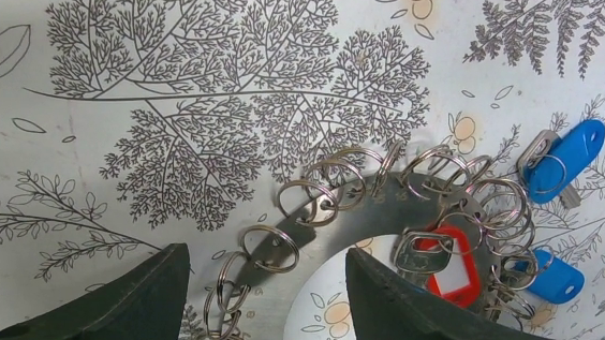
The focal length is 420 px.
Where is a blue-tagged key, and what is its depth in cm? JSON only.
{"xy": [579, 147], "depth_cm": 19.0}
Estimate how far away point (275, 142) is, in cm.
14.9
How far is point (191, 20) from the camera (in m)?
0.127
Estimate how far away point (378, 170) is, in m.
0.165
